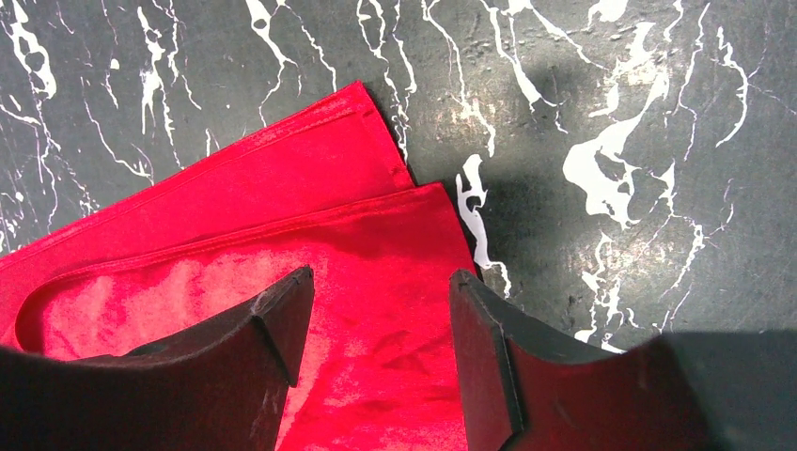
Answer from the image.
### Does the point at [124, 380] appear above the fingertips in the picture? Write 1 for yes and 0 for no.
0

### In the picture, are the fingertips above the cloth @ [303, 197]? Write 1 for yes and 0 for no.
0

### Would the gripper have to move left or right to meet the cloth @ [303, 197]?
left

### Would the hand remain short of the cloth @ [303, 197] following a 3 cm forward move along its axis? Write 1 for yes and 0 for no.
1

